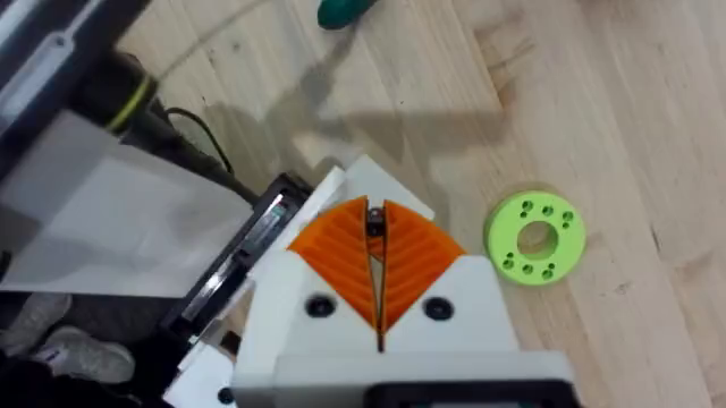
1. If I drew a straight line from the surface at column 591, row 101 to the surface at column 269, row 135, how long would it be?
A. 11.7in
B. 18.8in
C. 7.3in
A
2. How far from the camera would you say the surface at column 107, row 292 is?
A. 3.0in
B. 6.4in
B
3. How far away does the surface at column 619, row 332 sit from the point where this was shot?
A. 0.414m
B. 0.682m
A
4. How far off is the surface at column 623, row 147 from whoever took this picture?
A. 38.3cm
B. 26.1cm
A
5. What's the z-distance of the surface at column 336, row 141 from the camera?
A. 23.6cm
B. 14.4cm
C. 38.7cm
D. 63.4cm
C
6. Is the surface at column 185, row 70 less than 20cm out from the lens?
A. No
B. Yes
A
